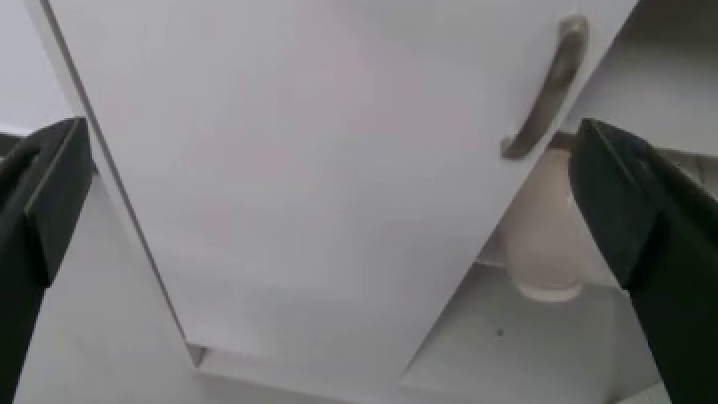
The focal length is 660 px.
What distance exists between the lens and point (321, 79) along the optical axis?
12.34 inches

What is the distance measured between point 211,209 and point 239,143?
96 millimetres

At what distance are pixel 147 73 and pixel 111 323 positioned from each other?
2.310 feet

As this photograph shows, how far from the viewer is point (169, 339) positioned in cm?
93.0

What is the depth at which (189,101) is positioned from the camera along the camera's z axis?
1.106 feet

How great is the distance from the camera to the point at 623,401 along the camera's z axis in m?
0.769

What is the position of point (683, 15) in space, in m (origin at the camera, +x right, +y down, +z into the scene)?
(0.236, -0.139, 0.497)

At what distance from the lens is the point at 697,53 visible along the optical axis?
1.576 feet

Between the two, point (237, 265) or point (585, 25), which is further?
point (237, 265)

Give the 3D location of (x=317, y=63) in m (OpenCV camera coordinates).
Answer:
(-0.021, -0.066, 0.304)

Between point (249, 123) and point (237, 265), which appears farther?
point (237, 265)

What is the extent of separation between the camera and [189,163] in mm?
396

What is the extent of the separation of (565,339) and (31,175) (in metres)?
0.806

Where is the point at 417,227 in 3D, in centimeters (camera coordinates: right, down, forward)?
(3.6, 1.6, 43.8)

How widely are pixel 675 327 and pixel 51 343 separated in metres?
0.960

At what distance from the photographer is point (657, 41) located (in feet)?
1.577

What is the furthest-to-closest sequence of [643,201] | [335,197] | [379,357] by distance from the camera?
[379,357], [335,197], [643,201]

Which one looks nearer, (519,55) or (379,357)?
(519,55)

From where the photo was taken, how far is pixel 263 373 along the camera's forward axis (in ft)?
2.996

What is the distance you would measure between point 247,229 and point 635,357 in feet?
1.722

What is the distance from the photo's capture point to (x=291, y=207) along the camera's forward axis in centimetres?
43.4

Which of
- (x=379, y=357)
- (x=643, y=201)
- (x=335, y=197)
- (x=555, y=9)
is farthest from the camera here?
(x=379, y=357)

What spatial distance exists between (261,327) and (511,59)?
0.471m
